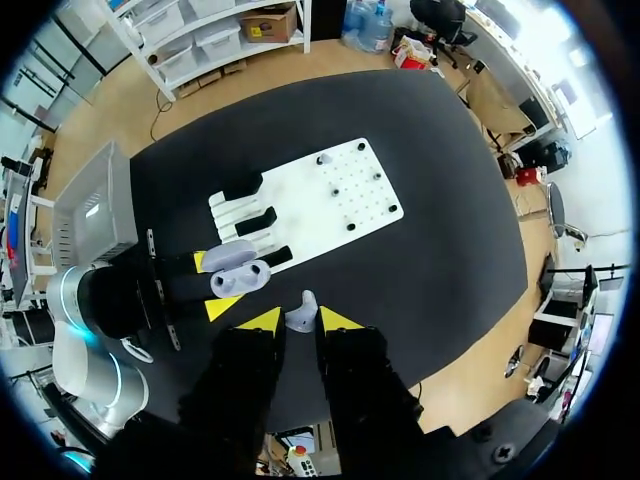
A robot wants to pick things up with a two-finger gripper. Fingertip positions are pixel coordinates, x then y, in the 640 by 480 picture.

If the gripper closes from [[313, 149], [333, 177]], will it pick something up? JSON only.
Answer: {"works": true}

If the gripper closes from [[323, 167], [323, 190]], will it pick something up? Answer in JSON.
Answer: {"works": false, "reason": "finger_hits_object"}

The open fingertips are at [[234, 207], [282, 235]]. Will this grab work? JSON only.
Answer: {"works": false, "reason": "blocked"}

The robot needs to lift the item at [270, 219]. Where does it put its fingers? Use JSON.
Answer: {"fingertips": [[233, 230], [284, 216]]}

